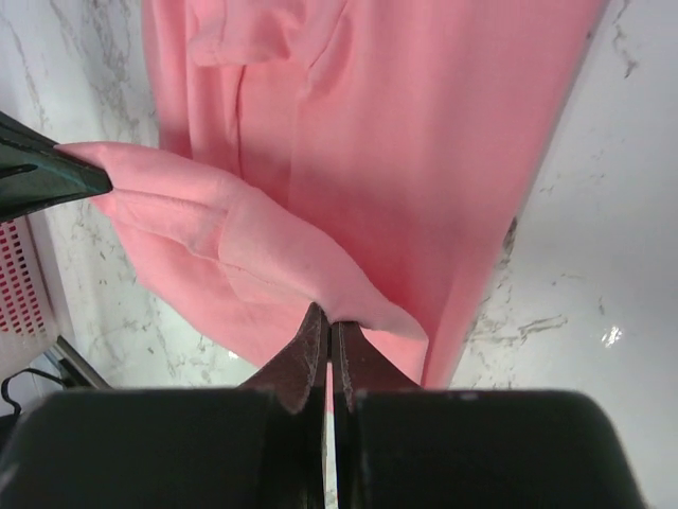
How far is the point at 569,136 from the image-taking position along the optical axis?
0.440ft

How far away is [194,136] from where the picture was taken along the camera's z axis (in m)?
0.228

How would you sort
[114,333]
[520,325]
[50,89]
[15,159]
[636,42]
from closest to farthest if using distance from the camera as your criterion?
[636,42]
[520,325]
[15,159]
[50,89]
[114,333]

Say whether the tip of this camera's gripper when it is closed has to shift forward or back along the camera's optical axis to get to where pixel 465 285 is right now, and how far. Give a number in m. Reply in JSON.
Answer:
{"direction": "forward", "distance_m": 0.025}

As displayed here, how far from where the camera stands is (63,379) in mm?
626

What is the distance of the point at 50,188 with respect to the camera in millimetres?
227

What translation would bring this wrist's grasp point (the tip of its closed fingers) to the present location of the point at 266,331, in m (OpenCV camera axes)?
(-0.040, 0.024, 0.094)

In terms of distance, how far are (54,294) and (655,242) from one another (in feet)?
2.106

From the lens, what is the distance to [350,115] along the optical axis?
0.175m

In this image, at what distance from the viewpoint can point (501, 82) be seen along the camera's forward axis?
0.140m

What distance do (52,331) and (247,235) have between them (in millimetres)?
556

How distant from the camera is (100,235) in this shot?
39.3 cm

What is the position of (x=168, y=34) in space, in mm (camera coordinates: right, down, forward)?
(-88, -116, 216)

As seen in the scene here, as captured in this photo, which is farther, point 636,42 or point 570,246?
point 570,246

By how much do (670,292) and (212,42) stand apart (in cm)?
20.4

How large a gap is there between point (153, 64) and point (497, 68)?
0.619 feet

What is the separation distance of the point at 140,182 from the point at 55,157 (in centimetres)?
4.6

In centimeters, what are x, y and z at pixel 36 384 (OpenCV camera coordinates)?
(-47.1, 20.2, 64.1)

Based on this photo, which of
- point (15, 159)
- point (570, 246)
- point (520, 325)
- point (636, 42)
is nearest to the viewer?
point (636, 42)

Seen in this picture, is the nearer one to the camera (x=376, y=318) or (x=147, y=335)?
(x=376, y=318)

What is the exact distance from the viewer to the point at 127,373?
0.473 metres

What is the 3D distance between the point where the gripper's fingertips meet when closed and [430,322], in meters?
0.059

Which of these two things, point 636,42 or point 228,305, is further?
point 228,305

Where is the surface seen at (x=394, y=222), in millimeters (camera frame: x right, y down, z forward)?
(25, -14, 180)

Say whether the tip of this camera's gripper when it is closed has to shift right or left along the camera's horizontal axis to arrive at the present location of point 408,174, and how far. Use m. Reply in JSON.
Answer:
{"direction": "right", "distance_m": 0.031}

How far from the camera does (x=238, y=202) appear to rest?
0.630 ft

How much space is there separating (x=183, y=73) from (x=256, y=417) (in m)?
0.233
